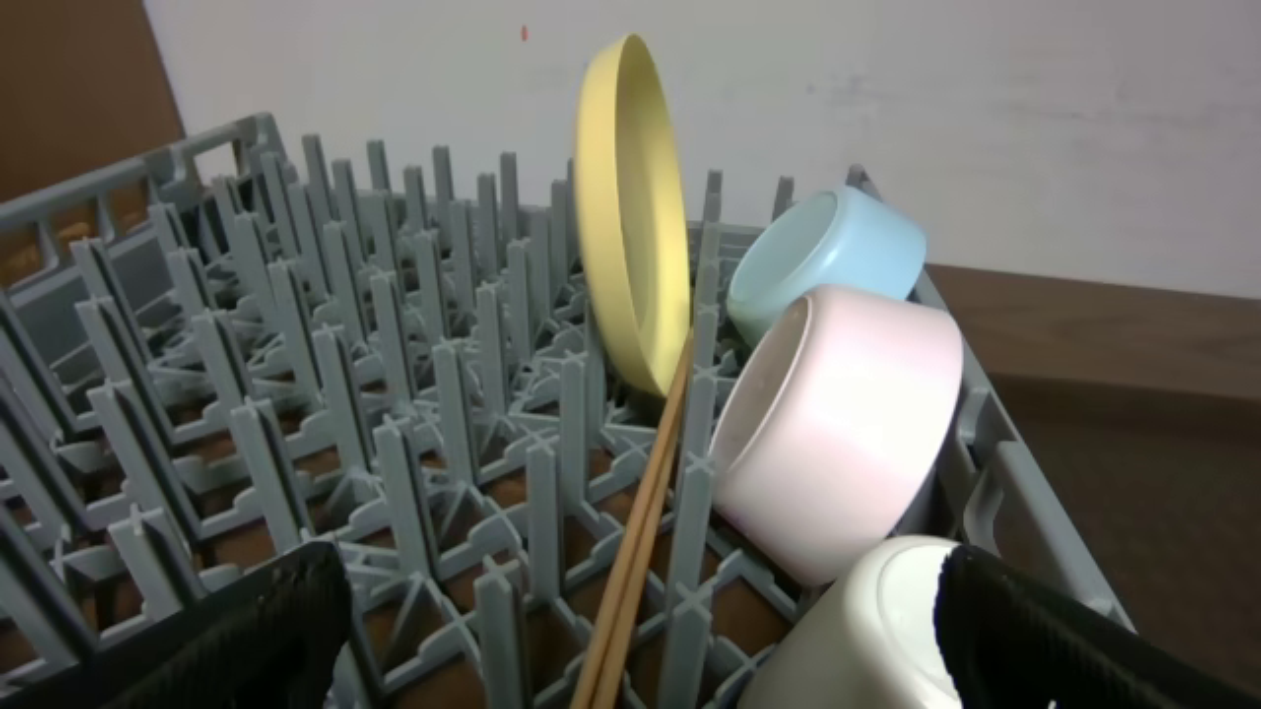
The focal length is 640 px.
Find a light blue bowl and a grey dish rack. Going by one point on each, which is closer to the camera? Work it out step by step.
Light blue bowl: pixel (842, 239), depth: about 31.8 cm
Grey dish rack: pixel (430, 325), depth: about 41.2 cm
Depths: 31.8 < 41.2
Closer to the camera: light blue bowl
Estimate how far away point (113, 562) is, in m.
0.27
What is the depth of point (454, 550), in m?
0.28
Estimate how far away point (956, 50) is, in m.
0.50
